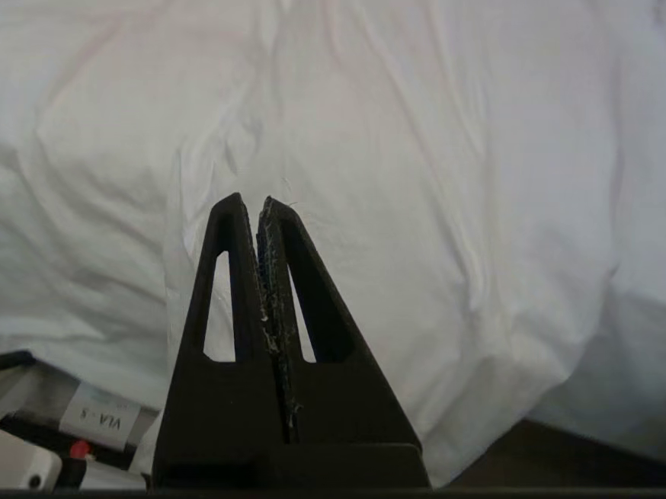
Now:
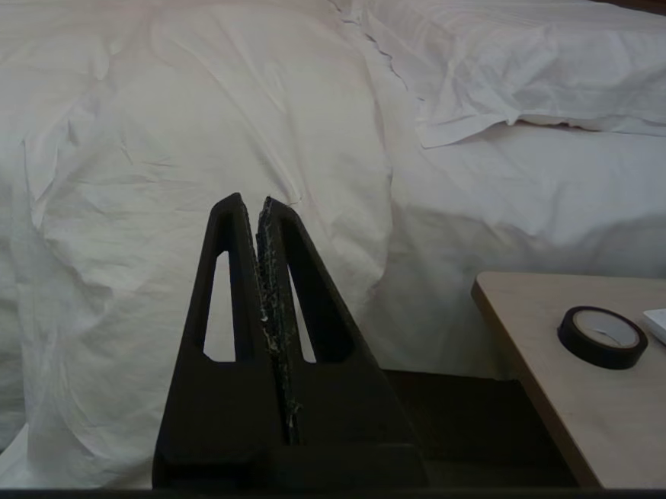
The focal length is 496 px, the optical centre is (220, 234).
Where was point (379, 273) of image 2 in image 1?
[563, 376]
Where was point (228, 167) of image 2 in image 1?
[401, 234]
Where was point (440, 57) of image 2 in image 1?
out of view
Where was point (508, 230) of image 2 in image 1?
out of view
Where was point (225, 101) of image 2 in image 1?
[409, 137]
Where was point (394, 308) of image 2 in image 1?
[573, 382]
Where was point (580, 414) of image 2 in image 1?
out of view
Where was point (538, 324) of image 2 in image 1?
out of view
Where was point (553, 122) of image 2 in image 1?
out of view
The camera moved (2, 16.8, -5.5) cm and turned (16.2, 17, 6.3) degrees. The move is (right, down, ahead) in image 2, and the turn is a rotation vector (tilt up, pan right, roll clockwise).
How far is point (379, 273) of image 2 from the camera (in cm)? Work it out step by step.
Match in image 1: (563, 376)
Lens distortion: small
With the camera's turn undone = (563, 376) rotated by (-16.2, -17, -6.3) degrees = (421, 478)
Parallax in y = 478 − 273 = 205 px
Pixels from centre = 478 − 234 = 244 px
Depth = (focal length × move down − pixels from centre × move ahead) / parallax = (496 × 16.8 − 244 × (-5.5)) / 205 = (8332.8 − (-1342)) / 205 = 9674.8 / 205 = 47.2 cm
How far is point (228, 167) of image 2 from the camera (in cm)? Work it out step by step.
Match in image 1: (401, 234)
Lens distortion: small
With the camera's turn undone = (401, 234) rotated by (-16.2, -17, -6.3) degrees = (256, 363)
Parallax in y = 363 − 167 = 196 px
Pixels from centre = 363 − 234 = 129 px
Depth = (focal length × move down − pixels from centre × move ahead) / parallax = (496 × 16.8 − 129 × (-5.5)) / 196 = (8332.8 − (-709.5)) / 196 = 9042.3 / 196 = 46.1 cm
